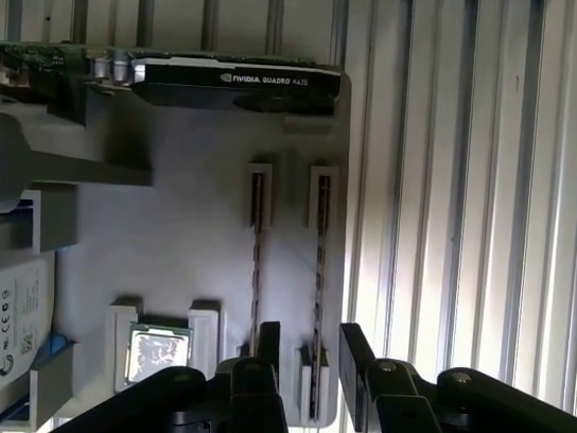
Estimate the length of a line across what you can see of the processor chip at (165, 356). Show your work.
True size ≈ 3.4 cm
Endpoints: (129, 353), (188, 359)
Size in the image = √((188 - 129)² + (359 - 353)²) = 59 px
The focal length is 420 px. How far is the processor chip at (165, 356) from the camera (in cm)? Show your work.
Distance = focal length · true size / size in the image = 420 · 3.4 / 59 = 24.2 cm
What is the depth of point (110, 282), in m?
0.248
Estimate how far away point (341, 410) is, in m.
0.261
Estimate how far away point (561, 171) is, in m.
0.257
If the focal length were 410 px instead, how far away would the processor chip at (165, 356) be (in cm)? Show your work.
Distance = focal length · true size / size in the image = 410 · 3.4 / 59 = 23.6 cm
